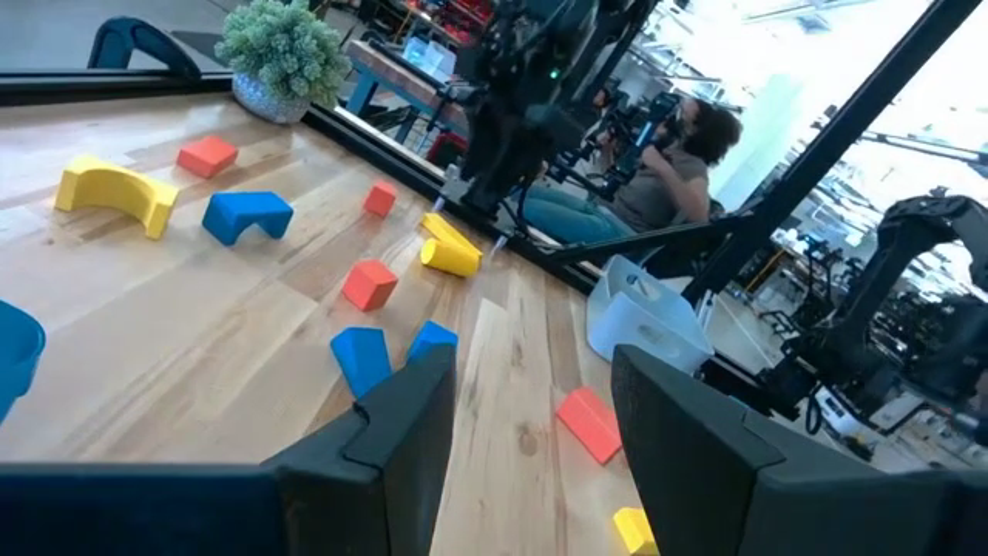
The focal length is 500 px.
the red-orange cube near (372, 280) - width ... 0.036 metres.
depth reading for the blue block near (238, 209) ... 0.385 metres.
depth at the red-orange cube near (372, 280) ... 0.414 metres.
